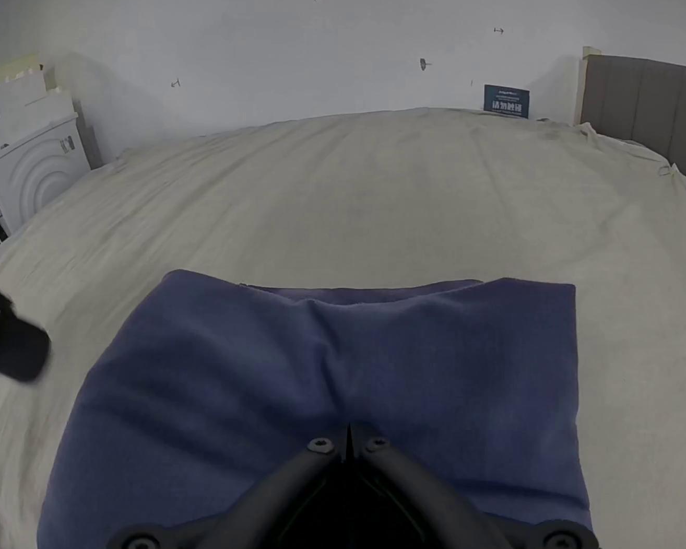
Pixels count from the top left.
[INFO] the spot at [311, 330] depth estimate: 14.4 cm
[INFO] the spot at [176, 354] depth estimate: 14.0 cm
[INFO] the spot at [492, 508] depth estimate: 8.4 cm
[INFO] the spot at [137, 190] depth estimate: 46.4 cm
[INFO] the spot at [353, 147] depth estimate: 47.1 cm
